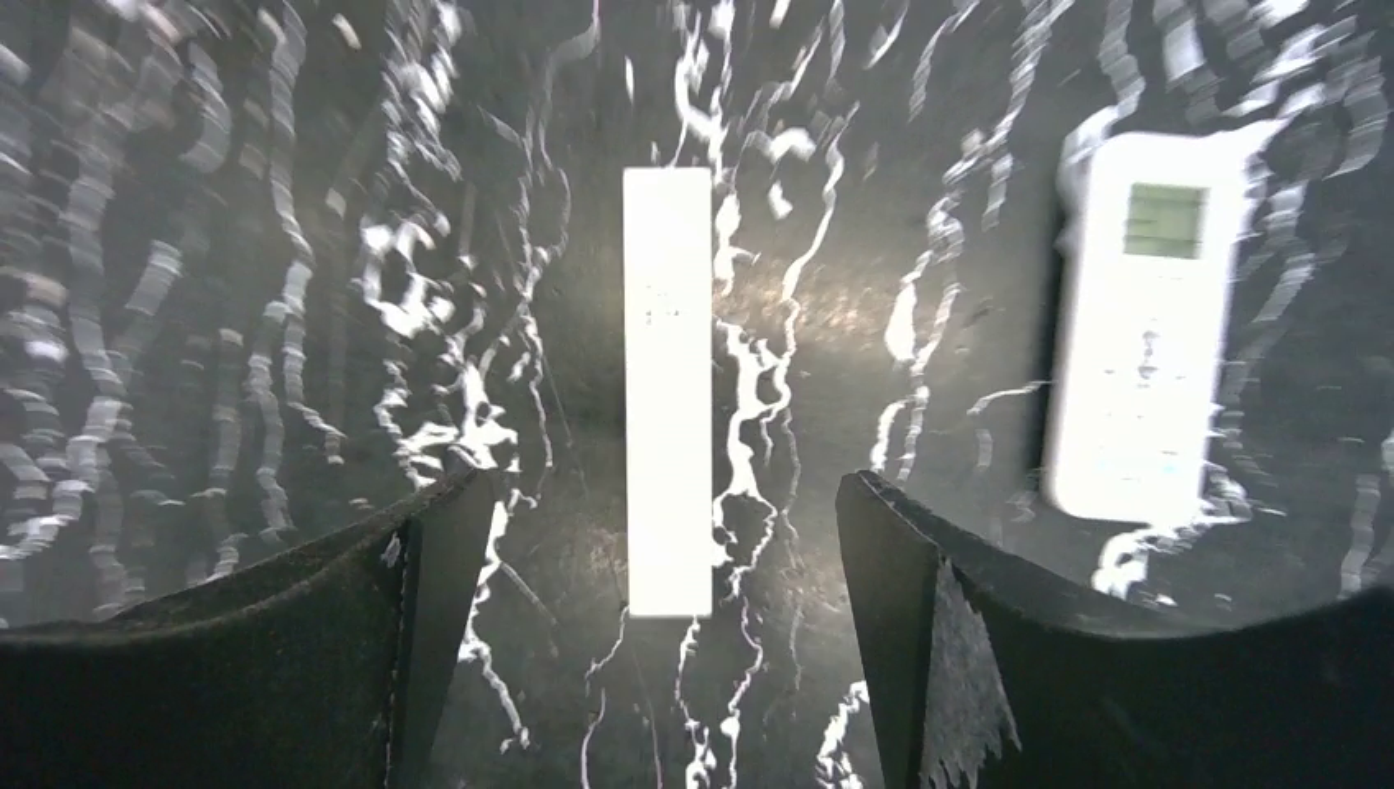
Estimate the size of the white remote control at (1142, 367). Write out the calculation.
True span ≈ 13.3 cm
Opposite edges: (1132, 522), (1159, 135)
Span in pixels = √((1159 − 1132)² + (522 − 135)²) = 388 px
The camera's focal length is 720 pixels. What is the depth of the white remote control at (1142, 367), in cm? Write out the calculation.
Depth = focal length × true span / span in pixels = 720 × 13.3 / 388 = 24.7 cm
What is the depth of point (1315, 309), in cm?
26.2
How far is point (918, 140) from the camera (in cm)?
25.6
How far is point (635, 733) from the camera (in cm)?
27.6
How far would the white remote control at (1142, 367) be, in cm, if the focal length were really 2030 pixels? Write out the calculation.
Depth = focal length × true span / span in pixels = 2030 × 13.3 / 388 = 69.6 cm
